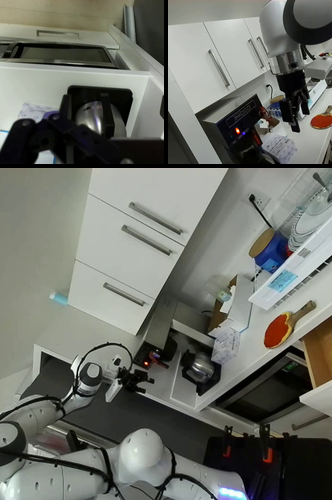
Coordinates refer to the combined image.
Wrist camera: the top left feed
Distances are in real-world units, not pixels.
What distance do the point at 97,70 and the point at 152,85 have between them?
0.585 ft

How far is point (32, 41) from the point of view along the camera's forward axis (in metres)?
0.863

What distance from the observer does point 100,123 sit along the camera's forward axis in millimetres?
474

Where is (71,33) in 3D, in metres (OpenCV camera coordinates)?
(-0.061, -0.294, 1.017)

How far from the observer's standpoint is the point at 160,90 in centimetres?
47.7

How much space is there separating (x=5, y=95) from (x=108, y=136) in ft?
1.150

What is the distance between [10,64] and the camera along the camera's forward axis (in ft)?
1.690

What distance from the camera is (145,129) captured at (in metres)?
0.553

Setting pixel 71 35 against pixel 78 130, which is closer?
pixel 78 130

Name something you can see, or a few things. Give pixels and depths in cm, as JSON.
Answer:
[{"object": "pot", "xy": [90, 116], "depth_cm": 50.4}]

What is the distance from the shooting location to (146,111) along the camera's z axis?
553 millimetres

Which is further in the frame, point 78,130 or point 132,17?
point 132,17

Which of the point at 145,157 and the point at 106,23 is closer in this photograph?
the point at 145,157

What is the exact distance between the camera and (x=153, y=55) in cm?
90.2

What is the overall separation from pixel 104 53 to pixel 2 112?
49.3 cm

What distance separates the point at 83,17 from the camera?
1.289m

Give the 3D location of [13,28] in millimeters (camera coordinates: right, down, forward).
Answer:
(-450, -356, 1117)

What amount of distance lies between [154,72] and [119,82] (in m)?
0.119
